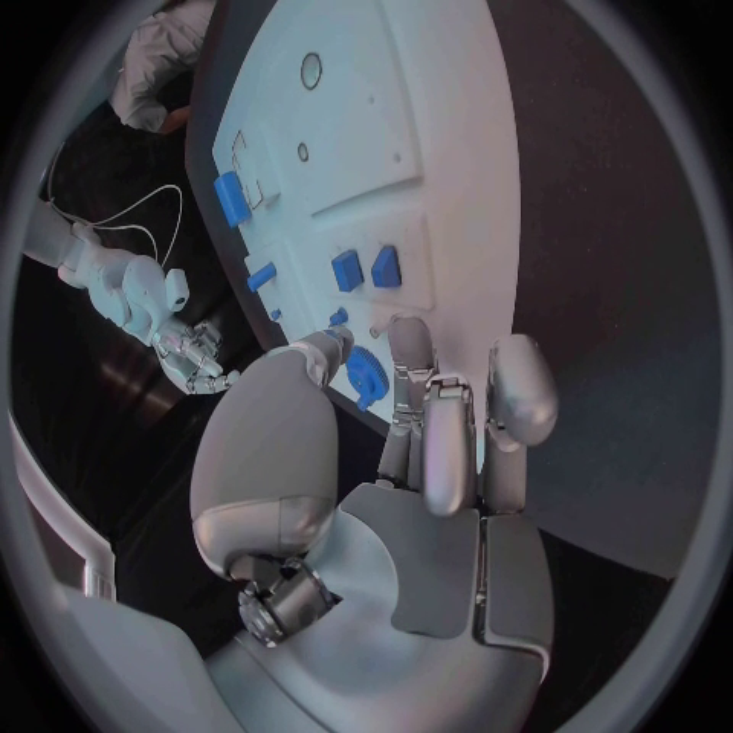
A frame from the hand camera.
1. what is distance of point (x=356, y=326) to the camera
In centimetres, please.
21.7 cm
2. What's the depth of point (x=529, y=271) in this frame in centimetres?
8.8 cm
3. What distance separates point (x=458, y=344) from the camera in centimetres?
14.3 cm
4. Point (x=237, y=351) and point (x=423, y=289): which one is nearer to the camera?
point (x=423, y=289)
